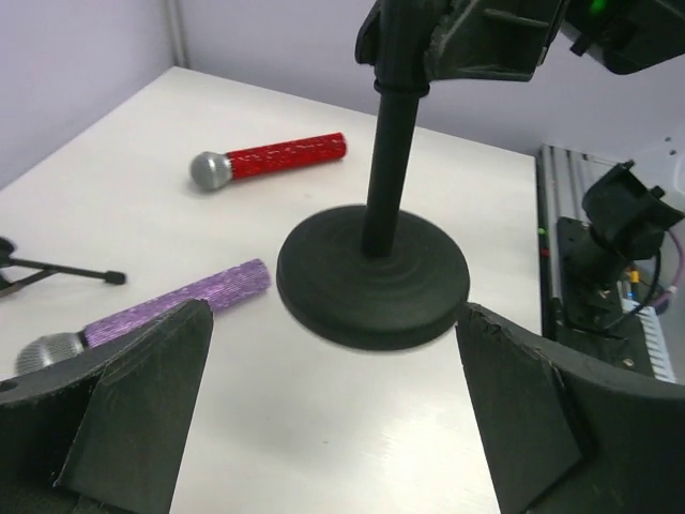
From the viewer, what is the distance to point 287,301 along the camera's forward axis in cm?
21.8

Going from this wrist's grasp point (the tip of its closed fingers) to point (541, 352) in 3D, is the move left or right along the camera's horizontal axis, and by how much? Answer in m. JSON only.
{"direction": "right", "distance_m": 0.048}

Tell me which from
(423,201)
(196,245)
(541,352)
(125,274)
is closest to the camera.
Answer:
(541,352)

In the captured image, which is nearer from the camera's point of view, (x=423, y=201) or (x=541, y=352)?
(x=541, y=352)

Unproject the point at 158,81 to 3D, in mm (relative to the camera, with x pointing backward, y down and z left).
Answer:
(-765, -325, 339)

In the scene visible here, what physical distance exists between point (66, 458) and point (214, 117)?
2.329 feet

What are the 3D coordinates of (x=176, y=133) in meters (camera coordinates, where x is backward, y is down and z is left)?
(-0.664, -0.200, 0.266)

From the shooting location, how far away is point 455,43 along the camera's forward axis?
0.17 meters

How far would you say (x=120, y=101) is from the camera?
0.72 m

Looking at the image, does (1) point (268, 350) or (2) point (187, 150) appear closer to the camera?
(1) point (268, 350)

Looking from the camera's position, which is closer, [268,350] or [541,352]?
[541,352]

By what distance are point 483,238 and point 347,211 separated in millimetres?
372

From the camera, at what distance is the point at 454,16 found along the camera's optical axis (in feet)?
0.52

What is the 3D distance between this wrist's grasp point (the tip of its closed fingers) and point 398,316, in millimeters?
66

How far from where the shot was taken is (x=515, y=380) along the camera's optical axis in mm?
101

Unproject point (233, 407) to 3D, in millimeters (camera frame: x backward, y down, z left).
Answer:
(-387, 137, 101)

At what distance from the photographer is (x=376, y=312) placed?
0.680 ft

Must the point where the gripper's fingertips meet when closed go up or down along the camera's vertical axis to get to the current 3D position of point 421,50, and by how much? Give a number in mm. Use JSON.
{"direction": "up", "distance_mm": 98}

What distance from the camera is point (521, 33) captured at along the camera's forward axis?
0.628 feet

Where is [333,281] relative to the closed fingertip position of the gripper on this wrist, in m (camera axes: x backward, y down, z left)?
(-0.068, -0.007, 0.002)

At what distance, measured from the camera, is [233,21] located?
757 mm

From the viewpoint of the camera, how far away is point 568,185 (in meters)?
0.68

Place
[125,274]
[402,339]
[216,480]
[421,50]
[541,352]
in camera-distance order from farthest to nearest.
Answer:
[125,274]
[216,480]
[402,339]
[421,50]
[541,352]

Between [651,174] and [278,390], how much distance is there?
43.8cm

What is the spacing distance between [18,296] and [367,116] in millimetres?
585

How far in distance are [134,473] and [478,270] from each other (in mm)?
495

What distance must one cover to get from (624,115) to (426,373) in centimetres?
58.5
